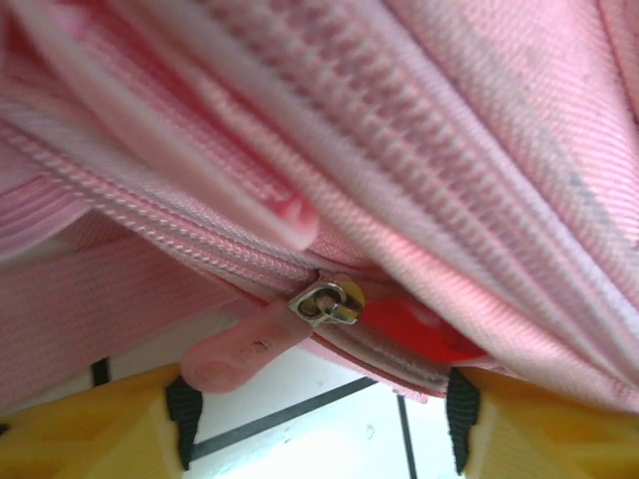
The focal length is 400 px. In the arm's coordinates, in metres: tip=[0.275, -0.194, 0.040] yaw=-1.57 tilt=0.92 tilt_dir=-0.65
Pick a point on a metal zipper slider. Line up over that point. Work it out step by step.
Metal zipper slider: pixel (324, 302)
Going straight down, the gripper lands at: (258, 374)
Error right in the picture ≈ -0.009 m (measured in the arm's xy plane; from this camera angle, the point appears right of the landing spot)
Error up in the picture ≈ 0.018 m
Picture right, in the arm's axes = (cos(yaw), sin(yaw)) = (cos(-1.57), sin(-1.57)) = (0.001, -1.000)
Picture up, in the arm's axes = (-sin(yaw), cos(yaw)) = (1.000, 0.001)
Move = error right * picture right + error up * picture up = -0.009 * (0.001, -1.000) + 0.018 * (1.000, 0.001) = (0.018, 0.009) m
New position = tip + move = (0.275, -0.194) + (0.018, 0.009) = (0.293, -0.185) m
Distance to move = sqrt(0.018^2 + 0.009^2) = 0.02012 m
Lined up before the move (within 0.02 m)? 0.02012 >= 0.02, so no
